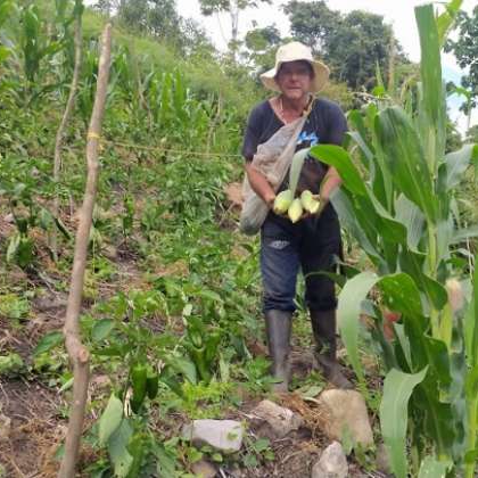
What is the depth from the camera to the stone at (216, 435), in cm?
203.9
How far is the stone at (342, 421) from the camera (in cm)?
239.5
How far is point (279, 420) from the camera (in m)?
2.297
